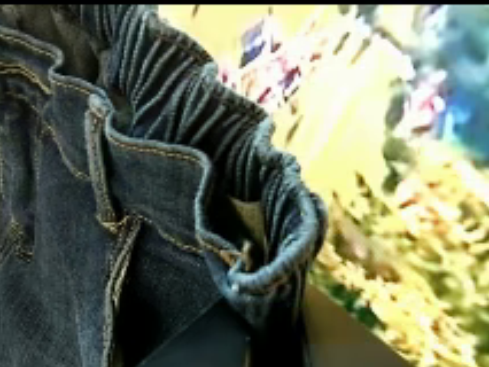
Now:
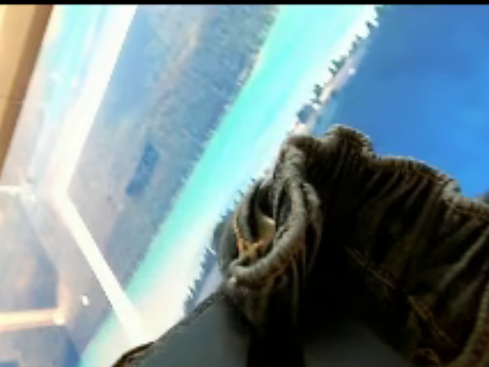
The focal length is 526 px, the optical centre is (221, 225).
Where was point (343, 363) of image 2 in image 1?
on the gripper
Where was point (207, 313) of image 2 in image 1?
on the gripper
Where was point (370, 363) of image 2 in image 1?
on the gripper
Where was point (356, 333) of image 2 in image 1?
on the gripper
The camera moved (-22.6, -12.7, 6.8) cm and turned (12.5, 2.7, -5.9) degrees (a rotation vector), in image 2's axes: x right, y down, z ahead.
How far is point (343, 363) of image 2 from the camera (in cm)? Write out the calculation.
Same point in image 1: it moves with the camera, so can't triangulate
Estimated depth ≈ 10.4 cm
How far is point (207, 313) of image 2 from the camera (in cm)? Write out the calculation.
Same point in image 1: it moves with the camera, so can't triangulate
Estimated depth ≈ 12.9 cm
